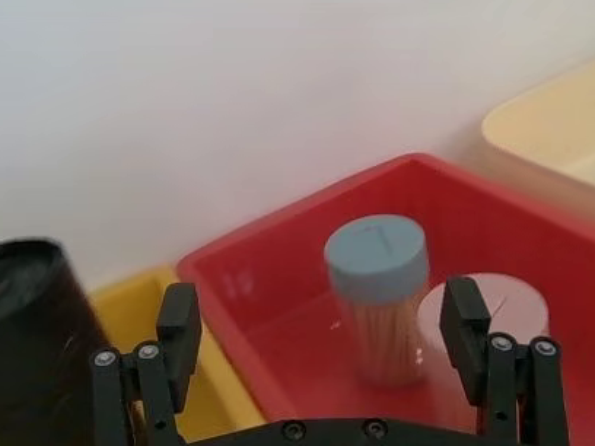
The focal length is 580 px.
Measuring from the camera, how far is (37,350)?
0.161 m

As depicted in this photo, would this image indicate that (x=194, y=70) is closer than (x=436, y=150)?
Yes

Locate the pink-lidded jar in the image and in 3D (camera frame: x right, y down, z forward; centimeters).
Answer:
[514, 309], at (8.6, 3.4, 22.5)

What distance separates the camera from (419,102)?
1.324ft

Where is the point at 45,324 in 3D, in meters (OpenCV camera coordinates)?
(-0.071, 0.029, 0.162)

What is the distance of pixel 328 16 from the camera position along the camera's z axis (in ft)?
1.149

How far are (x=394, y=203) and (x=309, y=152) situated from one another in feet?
0.241

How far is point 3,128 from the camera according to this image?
292mm

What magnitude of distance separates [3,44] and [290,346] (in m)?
0.226

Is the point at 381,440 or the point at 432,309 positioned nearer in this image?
the point at 381,440

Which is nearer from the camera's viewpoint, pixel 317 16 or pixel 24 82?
pixel 24 82

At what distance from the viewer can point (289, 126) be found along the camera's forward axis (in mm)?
360

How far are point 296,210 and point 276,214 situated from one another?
0.014 metres

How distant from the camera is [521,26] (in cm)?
42.4

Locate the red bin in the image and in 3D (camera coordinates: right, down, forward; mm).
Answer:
(279, 252), at (-11, 19, 368)

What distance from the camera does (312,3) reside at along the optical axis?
342 millimetres

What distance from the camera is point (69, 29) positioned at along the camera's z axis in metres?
0.284

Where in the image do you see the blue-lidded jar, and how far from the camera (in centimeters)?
[375,295], 28.0 centimeters

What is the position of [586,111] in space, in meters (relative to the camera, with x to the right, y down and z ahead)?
(0.232, -0.089, 0.456)

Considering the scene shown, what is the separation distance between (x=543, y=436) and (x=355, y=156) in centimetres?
28.4
